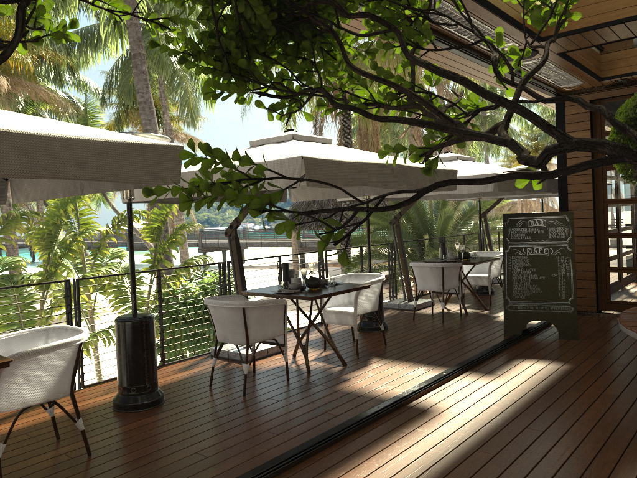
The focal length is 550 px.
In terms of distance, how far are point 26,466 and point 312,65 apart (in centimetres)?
340

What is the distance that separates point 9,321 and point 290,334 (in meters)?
5.38

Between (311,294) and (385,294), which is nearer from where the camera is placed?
(311,294)

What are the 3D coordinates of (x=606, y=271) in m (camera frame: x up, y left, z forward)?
(-0.58, -3.84, 7.36)

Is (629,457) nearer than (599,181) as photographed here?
Yes

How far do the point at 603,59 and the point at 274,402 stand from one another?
567 cm

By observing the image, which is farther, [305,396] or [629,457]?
[305,396]

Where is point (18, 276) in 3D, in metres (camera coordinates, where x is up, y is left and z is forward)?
(-0.85, 5.38, 9.91)

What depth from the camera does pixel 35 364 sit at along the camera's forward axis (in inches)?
126

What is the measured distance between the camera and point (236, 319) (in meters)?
4.56

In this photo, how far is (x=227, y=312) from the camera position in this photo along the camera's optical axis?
15.0ft

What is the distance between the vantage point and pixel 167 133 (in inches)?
971

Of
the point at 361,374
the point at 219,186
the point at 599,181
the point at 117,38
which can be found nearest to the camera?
the point at 219,186

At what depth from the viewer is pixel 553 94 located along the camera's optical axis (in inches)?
286

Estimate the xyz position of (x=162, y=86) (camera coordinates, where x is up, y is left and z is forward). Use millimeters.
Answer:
(6291, 6924, 24509)

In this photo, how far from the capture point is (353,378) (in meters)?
4.92

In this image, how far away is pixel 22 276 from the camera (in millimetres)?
9819

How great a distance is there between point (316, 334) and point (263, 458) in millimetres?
3500

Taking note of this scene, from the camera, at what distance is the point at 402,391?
450 cm

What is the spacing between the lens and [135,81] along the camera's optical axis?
1248cm

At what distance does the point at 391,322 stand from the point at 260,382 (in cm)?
292

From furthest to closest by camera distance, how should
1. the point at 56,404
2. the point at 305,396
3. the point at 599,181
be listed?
1. the point at 599,181
2. the point at 305,396
3. the point at 56,404

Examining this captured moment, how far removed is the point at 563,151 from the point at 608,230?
7.59m
